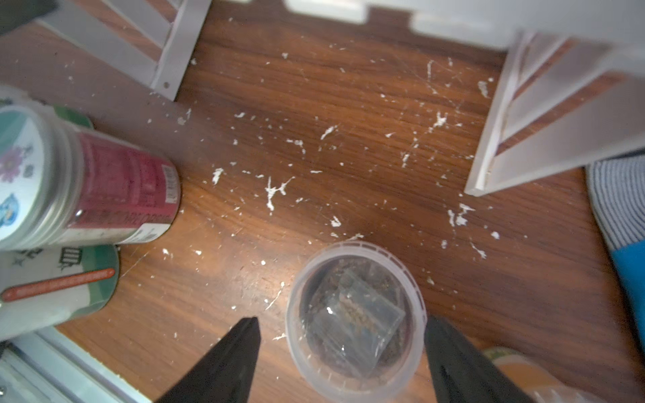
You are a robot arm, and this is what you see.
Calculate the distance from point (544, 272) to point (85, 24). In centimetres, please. 35.9 centimetres
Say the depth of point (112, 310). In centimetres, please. 22.2 centimetres
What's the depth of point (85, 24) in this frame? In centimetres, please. 16.0 centimetres
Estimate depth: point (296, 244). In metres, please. 0.190 metres
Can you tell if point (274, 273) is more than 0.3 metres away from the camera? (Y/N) N
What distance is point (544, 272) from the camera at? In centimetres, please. 15.3 centimetres
